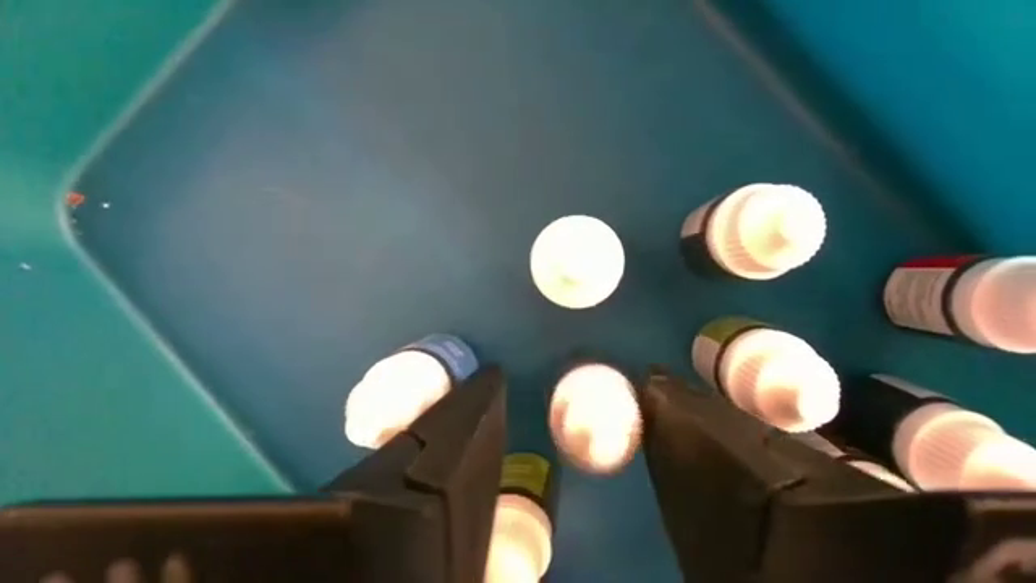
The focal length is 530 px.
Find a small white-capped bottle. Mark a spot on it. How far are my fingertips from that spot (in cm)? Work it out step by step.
Where the fingertips would meet: pixel (576, 383), depth ≈ 10.9 cm
Small white-capped bottle: pixel (753, 234), depth ≈ 9.0 cm
Ahead = object depth − fingertip depth = 9.0 − 10.9 = -1.9 cm
Right of the fingertips ≈ 2.9 cm
Down from the fingertips ≈ -2.9 cm
Total distance = √(ahead² + right² + down²) = √((-1.9)² + 2.9² + (-2.9)²) = 4.5 cm
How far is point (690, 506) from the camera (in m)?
0.079
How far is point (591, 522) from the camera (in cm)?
13.7
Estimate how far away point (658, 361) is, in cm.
13.3
